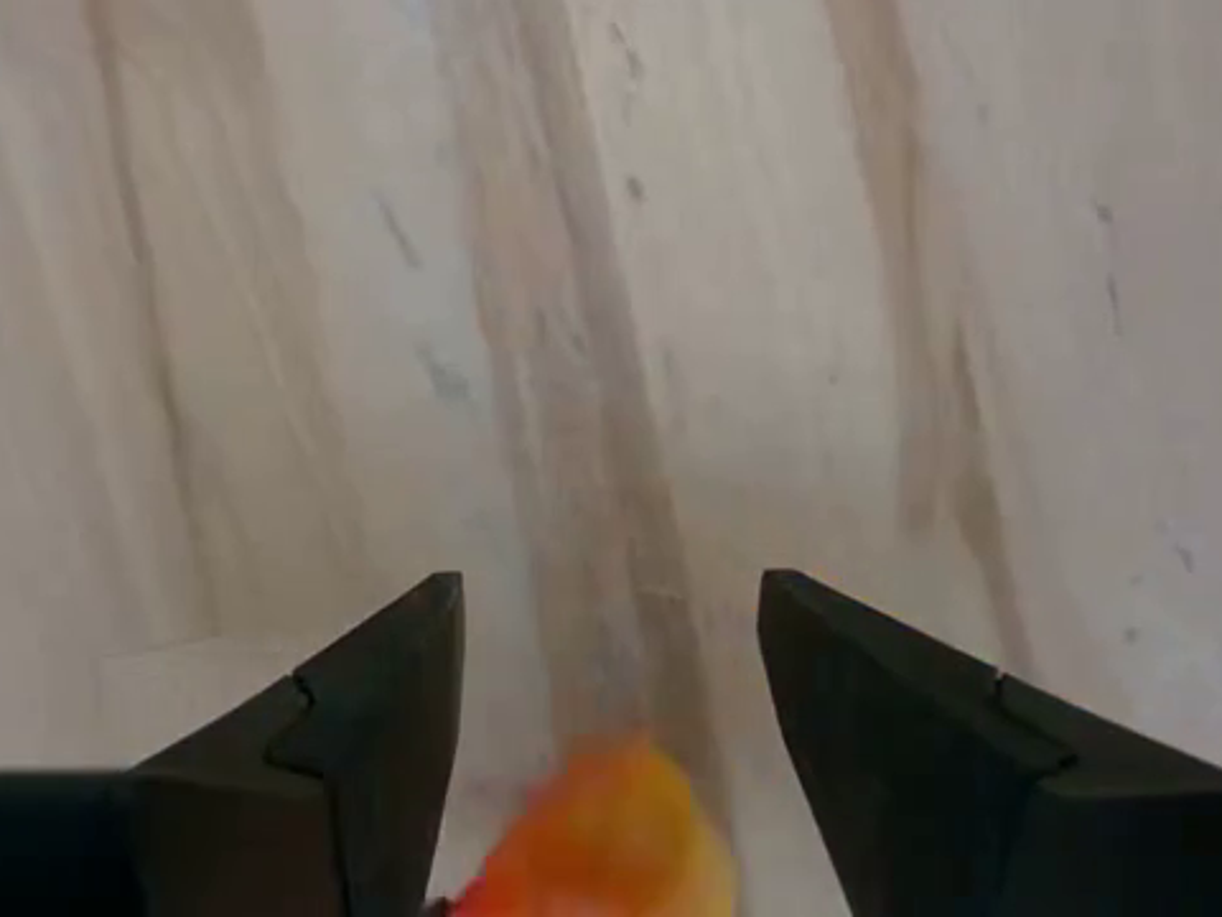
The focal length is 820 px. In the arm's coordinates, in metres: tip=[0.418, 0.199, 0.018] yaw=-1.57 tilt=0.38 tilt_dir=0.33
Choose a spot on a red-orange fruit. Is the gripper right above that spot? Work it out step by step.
Red-orange fruit: pixel (589, 829)
Where the gripper would land: (612, 586)
Gap right in the picture ≈ -0.003 m
Gap up in the picture ≈ -0.032 m
Picture right, in the arm's axes = (cos(yaw), sin(yaw)) = (cos(-1.57), sin(-1.57)) = (0.001, -1.000)
Picture up, in the arm's axes = (-sin(yaw), cos(yaw)) = (1.000, 0.001)
Move = gap right × picture right + gap up × picture up = -0.003 × (0.001, -1.000) + (-0.032) × (1.000, 0.001) = (-0.032, 0.003) m
Goal = tip + move = (0.418, 0.199) + (-0.032, 0.003) = (0.386, 0.202) m
Distance to move = √((-0.032)² + 0.003²) = 0.032 m
Lined up (within 0.02 m)? 0.032 ≥ 0.02, so no
